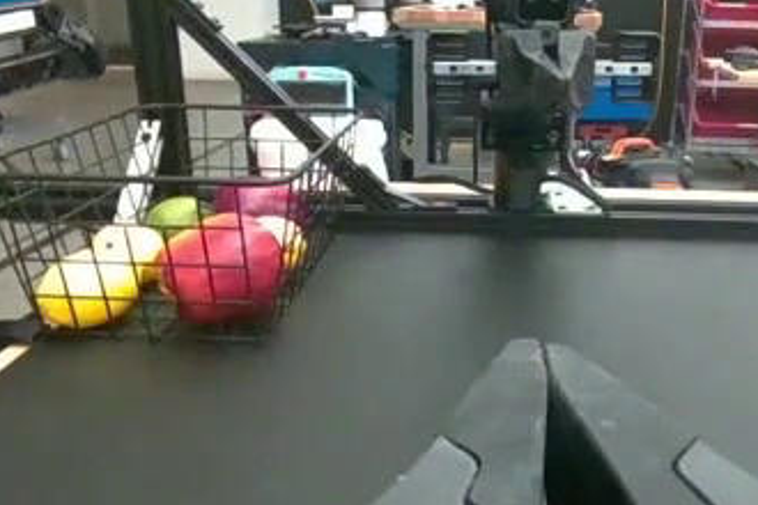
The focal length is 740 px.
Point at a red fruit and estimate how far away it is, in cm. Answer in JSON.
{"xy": [221, 260], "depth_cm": 51.2}
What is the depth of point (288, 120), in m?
0.753
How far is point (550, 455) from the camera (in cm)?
8.3
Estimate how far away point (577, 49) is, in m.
0.563
